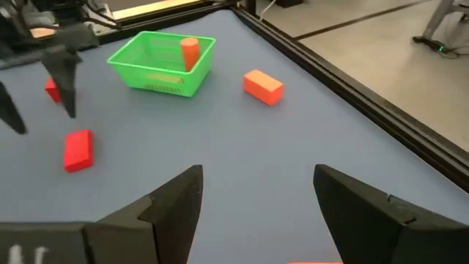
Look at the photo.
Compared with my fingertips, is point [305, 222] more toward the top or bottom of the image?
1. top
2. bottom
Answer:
2
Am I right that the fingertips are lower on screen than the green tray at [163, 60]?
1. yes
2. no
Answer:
1
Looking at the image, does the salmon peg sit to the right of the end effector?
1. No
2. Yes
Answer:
1
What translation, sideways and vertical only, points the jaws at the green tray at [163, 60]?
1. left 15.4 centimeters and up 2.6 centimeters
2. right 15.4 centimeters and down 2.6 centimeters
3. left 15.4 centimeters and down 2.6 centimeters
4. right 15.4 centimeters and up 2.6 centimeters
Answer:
1
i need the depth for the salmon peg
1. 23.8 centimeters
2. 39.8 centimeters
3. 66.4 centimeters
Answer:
2
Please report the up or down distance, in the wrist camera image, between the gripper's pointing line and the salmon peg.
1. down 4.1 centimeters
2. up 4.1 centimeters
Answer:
2
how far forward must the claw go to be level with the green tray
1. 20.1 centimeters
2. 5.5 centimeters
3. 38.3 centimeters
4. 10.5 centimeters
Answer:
3
